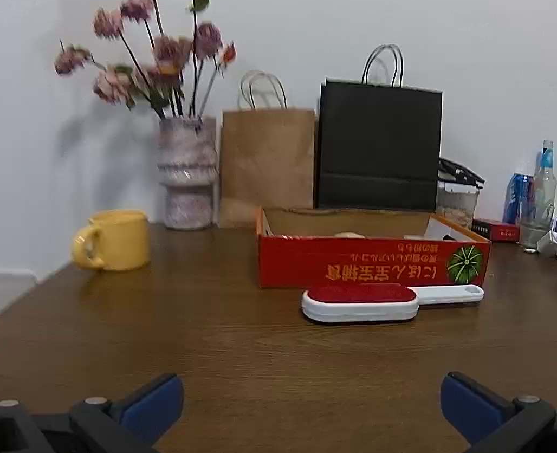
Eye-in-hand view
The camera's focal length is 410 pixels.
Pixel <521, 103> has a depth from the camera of 34 in.
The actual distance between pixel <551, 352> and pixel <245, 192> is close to 27 in.
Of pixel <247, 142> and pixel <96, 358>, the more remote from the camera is pixel <247, 142>.
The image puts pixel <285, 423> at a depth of 10 in.
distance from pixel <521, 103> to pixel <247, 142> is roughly 27 in
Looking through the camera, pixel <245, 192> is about 35 in away.
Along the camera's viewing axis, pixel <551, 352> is 14 in out.
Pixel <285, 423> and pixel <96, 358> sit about 8 in from each other.
